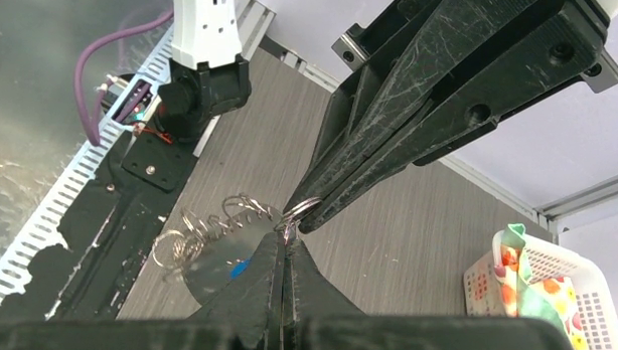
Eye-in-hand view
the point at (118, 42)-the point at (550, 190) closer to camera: the point at (118, 42)
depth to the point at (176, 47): 46.0 centimeters
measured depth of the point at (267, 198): 60.9 centimeters
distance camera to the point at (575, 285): 75.8 centimeters
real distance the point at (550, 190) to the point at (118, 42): 87.7 centimeters
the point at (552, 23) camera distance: 14.6 centimeters
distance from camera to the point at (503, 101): 16.1 centimeters
